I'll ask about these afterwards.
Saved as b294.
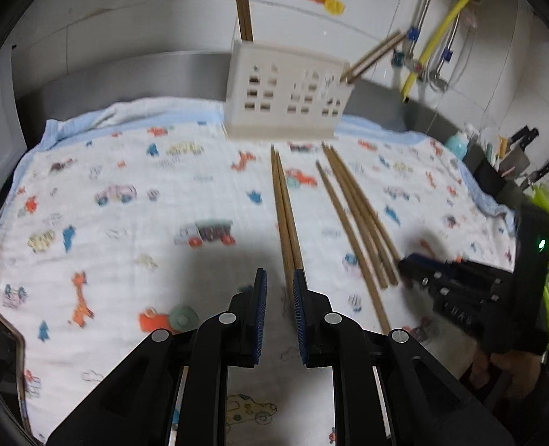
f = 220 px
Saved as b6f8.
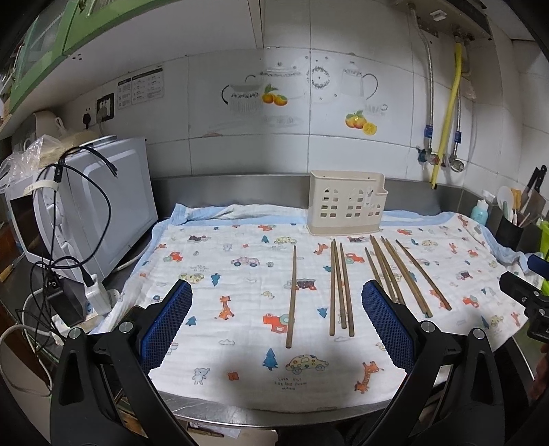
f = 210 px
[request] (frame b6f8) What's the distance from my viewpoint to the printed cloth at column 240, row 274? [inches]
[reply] 14.4 in
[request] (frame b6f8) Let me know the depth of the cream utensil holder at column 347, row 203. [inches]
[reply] 17.9 in
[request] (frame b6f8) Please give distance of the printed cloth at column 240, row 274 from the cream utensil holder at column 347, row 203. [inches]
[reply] 10.9 in
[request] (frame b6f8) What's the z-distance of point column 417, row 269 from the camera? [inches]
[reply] 14.4 in
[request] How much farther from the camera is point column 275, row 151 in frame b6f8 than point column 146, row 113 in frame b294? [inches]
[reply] 10.2 in
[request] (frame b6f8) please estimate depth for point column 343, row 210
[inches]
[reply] 18.3 in
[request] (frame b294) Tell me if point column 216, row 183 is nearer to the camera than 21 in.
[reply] Yes
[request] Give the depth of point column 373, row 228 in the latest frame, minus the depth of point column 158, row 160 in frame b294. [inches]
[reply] 10.4 in
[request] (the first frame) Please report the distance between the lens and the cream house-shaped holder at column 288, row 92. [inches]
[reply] 10.3 in
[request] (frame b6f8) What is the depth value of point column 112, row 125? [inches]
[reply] 18.3 in
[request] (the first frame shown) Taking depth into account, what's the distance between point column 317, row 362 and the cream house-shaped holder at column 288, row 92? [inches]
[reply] 11.8 in
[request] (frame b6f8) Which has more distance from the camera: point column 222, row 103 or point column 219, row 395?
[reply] Point column 222, row 103
